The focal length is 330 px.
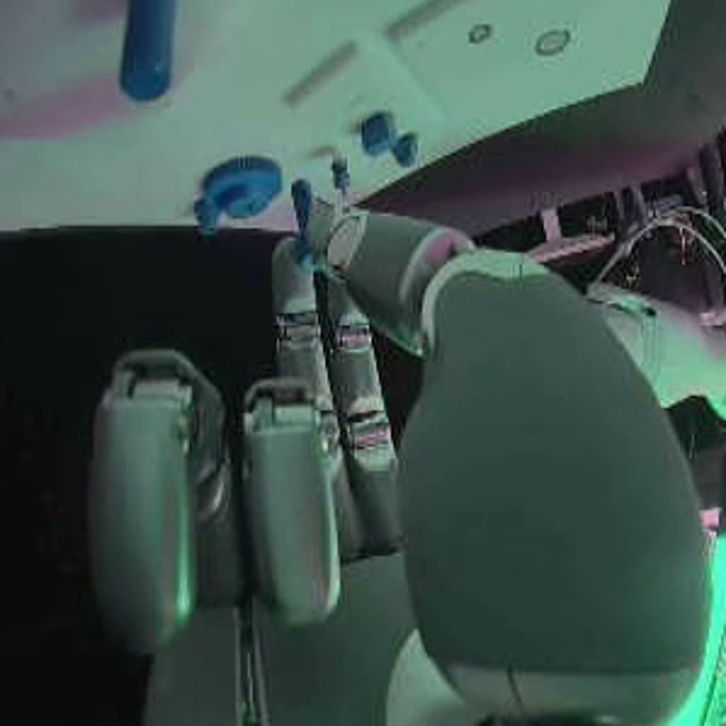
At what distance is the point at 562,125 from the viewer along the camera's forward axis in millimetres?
239

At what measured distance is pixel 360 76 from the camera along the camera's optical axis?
0.158m

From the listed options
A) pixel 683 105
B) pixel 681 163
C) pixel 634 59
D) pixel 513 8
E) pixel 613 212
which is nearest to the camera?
pixel 513 8

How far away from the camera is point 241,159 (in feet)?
0.676

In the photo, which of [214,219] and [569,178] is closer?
[214,219]

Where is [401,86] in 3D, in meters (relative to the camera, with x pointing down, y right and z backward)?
(-0.134, 0.019, -0.170)

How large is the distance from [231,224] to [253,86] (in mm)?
185

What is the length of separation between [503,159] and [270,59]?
10.71 inches

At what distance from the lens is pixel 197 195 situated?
231 mm

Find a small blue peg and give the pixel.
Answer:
[302, 210]

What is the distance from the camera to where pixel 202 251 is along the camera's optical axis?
300 mm

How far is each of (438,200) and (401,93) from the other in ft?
0.800

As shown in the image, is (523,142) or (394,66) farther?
(523,142)

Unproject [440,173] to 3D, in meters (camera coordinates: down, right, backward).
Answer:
(-0.163, 0.079, -0.319)

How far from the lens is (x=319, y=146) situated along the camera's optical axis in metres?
0.221

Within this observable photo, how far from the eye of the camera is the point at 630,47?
0.430 ft

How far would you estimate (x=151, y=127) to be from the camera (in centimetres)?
14.4

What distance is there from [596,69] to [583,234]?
4.834ft
